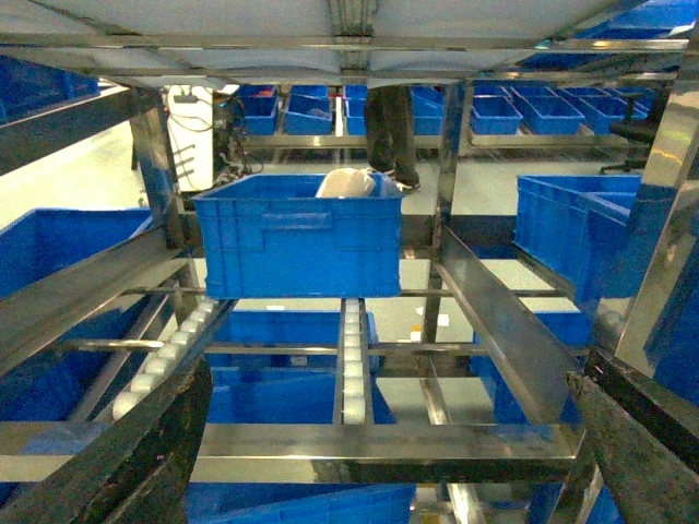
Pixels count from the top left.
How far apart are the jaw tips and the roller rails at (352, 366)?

Around 44.6 centimeters

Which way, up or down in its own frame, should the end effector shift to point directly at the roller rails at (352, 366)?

Down

